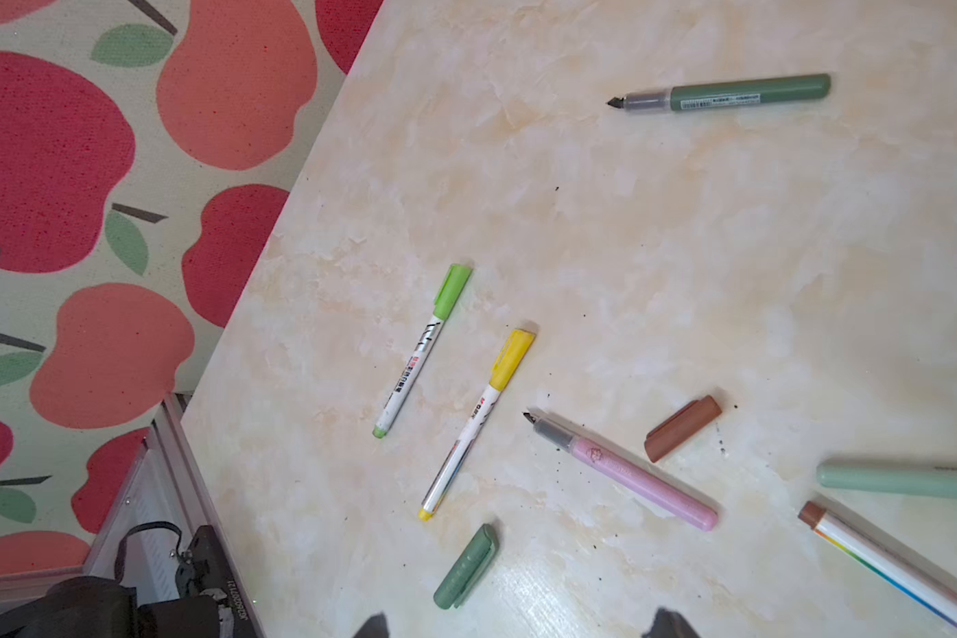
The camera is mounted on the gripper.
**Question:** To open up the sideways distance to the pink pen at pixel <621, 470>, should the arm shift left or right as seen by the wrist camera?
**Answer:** left

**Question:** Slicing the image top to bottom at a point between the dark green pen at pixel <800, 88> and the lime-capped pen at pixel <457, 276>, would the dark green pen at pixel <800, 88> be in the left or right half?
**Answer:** right

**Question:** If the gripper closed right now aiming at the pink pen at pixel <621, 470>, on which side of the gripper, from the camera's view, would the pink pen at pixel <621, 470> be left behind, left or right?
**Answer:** right

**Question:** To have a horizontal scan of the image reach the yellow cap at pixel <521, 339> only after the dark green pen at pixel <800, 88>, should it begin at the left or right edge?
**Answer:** right

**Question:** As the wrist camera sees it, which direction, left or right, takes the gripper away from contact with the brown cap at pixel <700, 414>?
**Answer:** left

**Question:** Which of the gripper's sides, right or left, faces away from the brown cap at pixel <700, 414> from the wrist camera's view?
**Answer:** left

